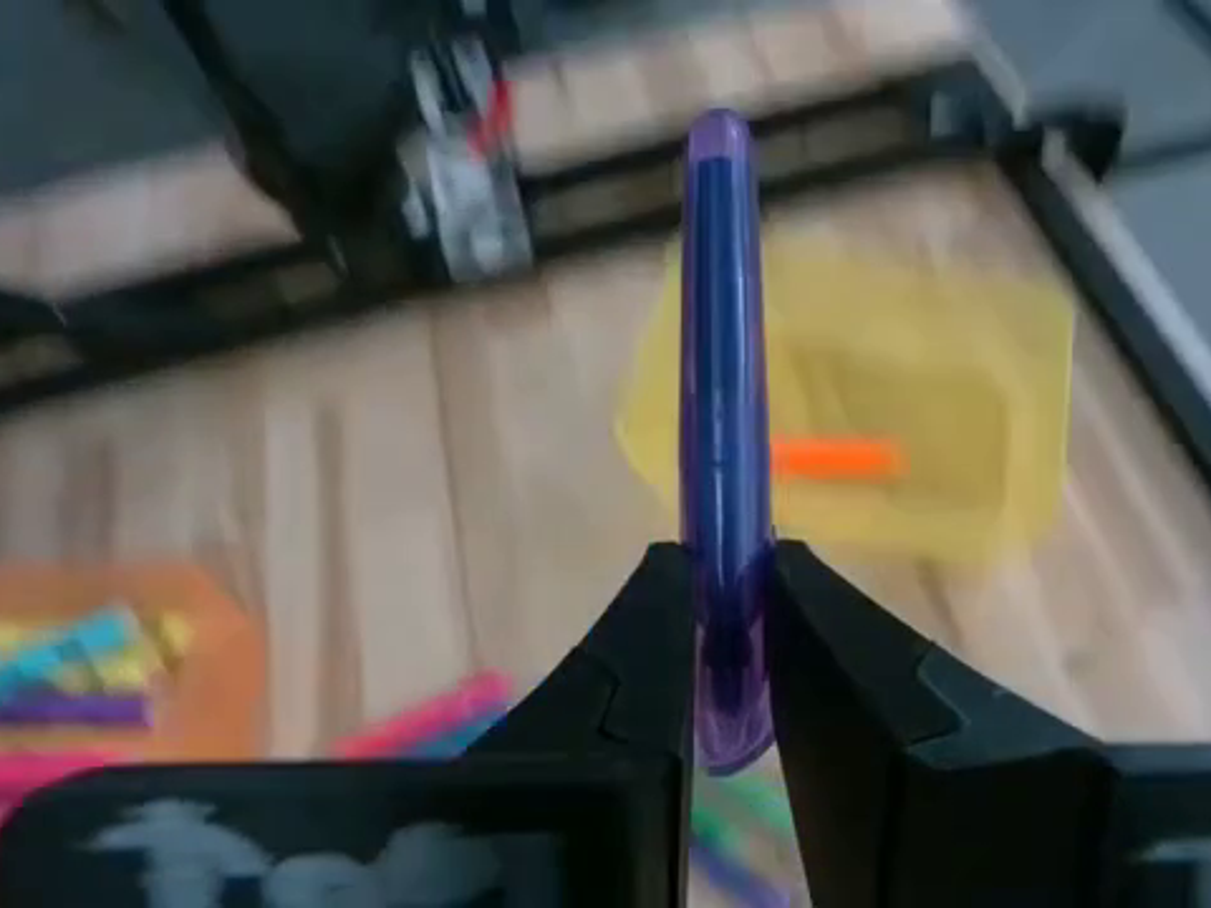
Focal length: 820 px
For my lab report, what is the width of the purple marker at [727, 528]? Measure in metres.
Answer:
About 0.011 metres
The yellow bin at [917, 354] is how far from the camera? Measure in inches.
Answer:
About 17.1 inches
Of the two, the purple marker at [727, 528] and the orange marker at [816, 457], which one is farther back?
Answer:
The orange marker
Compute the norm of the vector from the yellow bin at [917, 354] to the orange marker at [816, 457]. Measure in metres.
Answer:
About 0.085 metres
